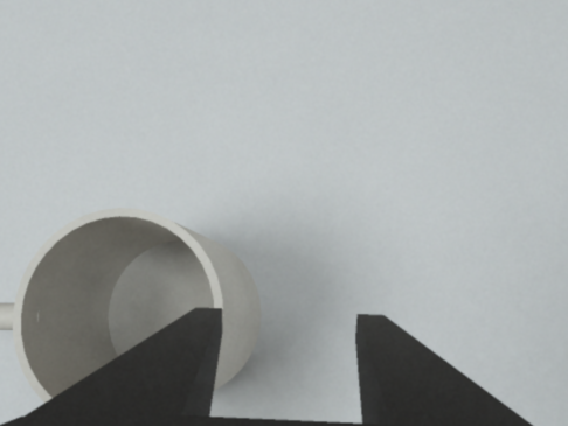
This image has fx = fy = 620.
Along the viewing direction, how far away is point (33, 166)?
Around 311 mm.
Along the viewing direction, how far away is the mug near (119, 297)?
Around 292 mm.
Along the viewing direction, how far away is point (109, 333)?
Around 289 mm.
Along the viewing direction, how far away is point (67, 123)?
Around 313 mm.
